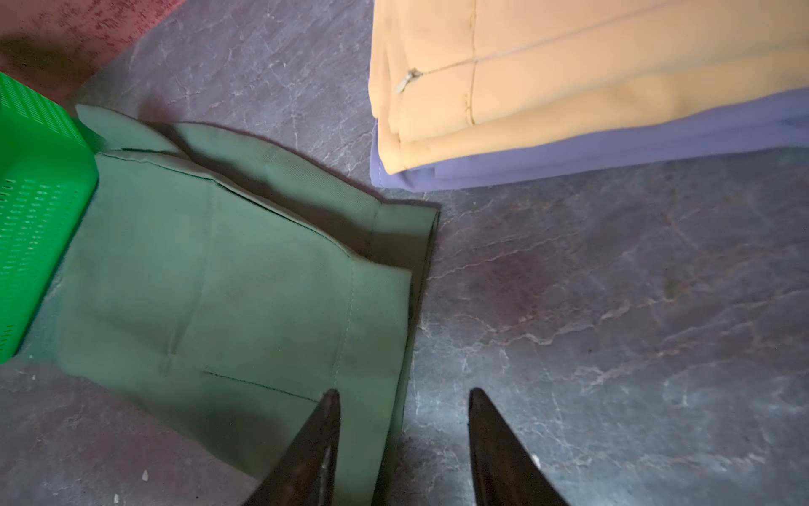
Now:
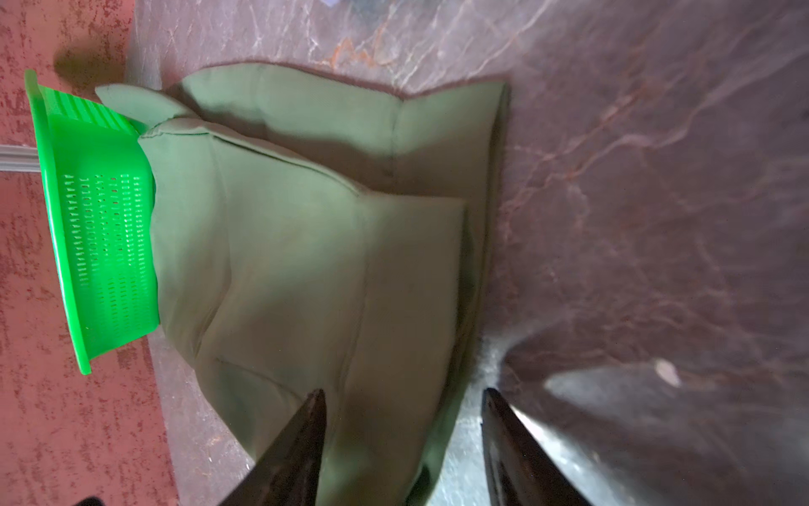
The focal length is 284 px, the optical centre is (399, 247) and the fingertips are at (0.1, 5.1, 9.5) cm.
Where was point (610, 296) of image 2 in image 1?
[514, 415]
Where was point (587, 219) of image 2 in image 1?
[507, 369]
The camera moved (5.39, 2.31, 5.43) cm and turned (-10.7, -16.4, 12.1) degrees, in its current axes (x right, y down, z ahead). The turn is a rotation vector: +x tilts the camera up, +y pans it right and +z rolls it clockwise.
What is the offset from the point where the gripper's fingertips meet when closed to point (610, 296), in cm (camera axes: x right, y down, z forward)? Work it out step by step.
Match in image 1: (514, 415)
Lens distortion: small, but non-square pixels can throw off triangulation
Estimated depth ≈ 7.7 cm
Right of the camera = (x - centre x) * depth / focal length = (610 - 399) * 7.7 / 284 = 5.7 cm
Down from the camera = (y - centre y) * depth / focal length = (296 - 247) * 7.7 / 284 = 1.3 cm
From the fingertips = (right, down, depth) - fingertips = (5.7, 1.3, 7.7) - (0.1, 5.1, 9.5) = (5.6, -3.8, -1.8) cm
Between the fingers? no
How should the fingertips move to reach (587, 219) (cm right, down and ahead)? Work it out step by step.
Match in image 1: (507, 369)
Lens distortion: small, but non-square pixels can throw off triangulation
Estimated depth ≈ 7.9 cm
Right of the camera = (x - centre x) * depth / focal length = (587 - 399) * 7.9 / 284 = 5.2 cm
Down from the camera = (y - centre y) * depth / focal length = (219 - 247) * 7.9 / 284 = -0.8 cm
From the fingertips = (right, down, depth) - fingertips = (5.2, -0.8, 7.9) - (0.1, 5.1, 9.5) = (5.1, -5.9, -1.6) cm
Between the fingers? no
